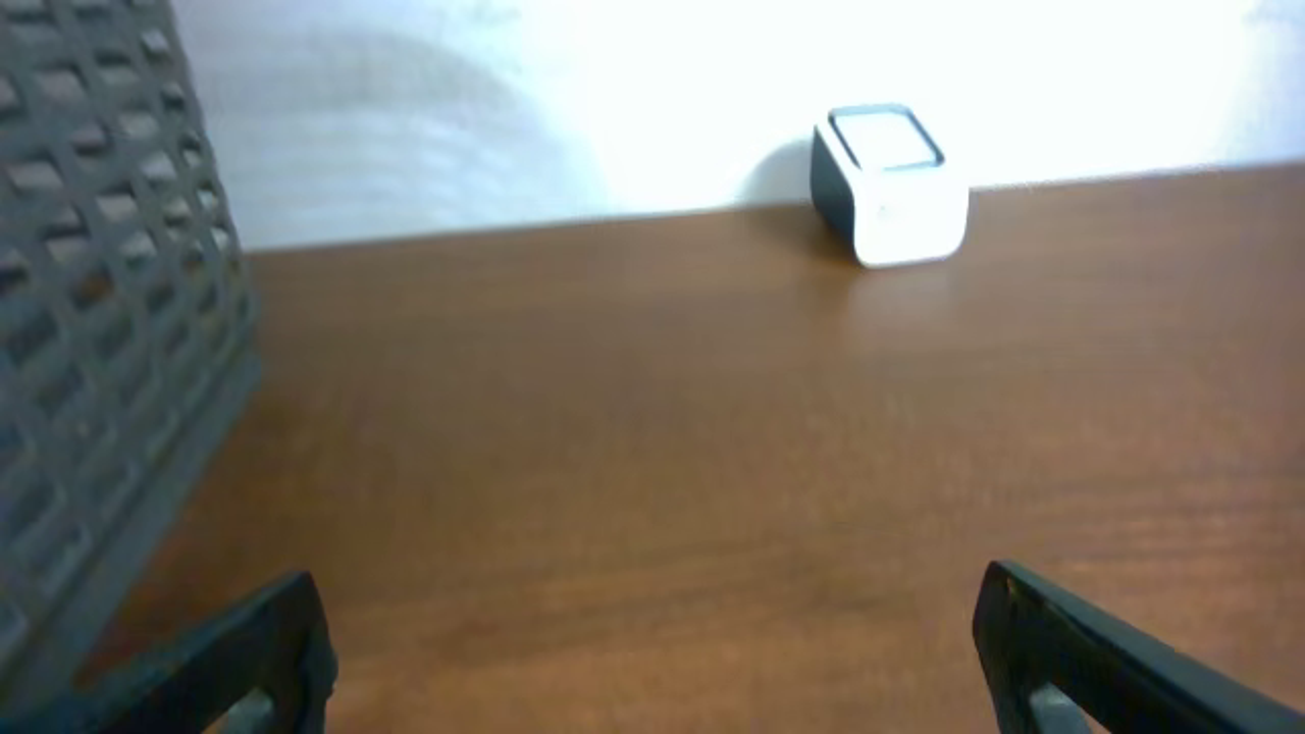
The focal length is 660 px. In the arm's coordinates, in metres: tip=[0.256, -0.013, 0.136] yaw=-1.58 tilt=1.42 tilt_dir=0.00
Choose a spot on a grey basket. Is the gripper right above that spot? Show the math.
Grey basket: pixel (129, 365)
Spot straight below the gripper: below the picture
Offset right in the picture ≈ -0.221 m
Offset up in the picture ≈ 0.164 m
Picture right, in the arm's axes = (cos(yaw), sin(yaw)) = (cos(-1.58), sin(-1.58)) = (-0.009, -1.000)
Picture up, in the arm's axes = (-sin(yaw), cos(yaw)) = (1.000, -0.009)
Move = offset right * picture right + offset up * picture up = -0.221 * (-0.009, -1.000) + 0.164 * (1.000, -0.009) = (0.166, 0.220) m
Target = tip + move = (0.256, -0.013) + (0.166, 0.220) = (0.422, 0.207) m
Length of the move = sqrt(0.166^2 + 0.220^2) = 0.276 m
Lined up (within 0.02 m)? 0.276 >= 0.02, so no
